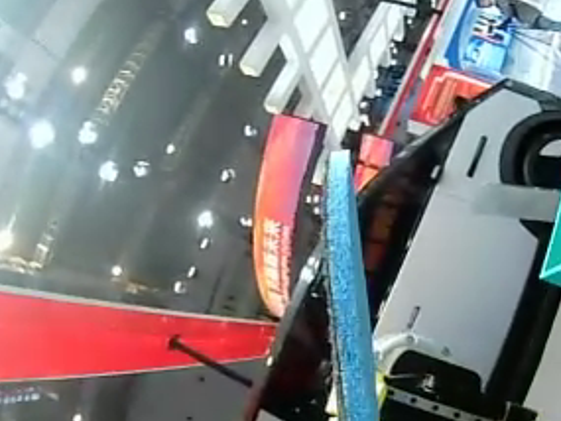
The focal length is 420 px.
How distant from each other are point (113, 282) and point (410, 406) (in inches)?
251.15

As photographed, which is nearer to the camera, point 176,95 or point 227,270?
point 176,95

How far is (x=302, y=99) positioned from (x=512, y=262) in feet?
19.691

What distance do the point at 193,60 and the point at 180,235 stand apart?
279.1cm

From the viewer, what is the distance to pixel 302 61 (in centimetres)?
738.9

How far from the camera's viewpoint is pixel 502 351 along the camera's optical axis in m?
2.252

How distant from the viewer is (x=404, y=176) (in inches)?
108.21

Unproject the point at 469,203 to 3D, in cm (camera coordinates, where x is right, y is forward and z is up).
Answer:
(121.7, 253.7, 7.4)

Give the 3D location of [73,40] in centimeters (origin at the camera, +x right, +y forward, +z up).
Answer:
(-283.5, 479.0, 234.4)

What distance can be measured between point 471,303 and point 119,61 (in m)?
5.321

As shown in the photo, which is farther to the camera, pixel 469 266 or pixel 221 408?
pixel 221 408

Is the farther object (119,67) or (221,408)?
(221,408)

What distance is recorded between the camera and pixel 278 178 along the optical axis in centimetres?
730.6

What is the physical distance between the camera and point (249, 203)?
779.1cm

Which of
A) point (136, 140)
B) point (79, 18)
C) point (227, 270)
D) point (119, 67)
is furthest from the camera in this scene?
point (227, 270)

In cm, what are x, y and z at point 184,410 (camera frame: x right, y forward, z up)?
(-182.9, 661.3, -335.9)

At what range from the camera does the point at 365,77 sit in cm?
796.2

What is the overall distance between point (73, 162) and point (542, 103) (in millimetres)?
5361

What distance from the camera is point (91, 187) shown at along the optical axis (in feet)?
17.933

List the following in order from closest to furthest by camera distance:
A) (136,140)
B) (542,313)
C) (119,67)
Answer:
(542,313)
(119,67)
(136,140)

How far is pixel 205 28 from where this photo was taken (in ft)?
20.269

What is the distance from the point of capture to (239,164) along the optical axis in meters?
7.425

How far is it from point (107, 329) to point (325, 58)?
5.990 meters
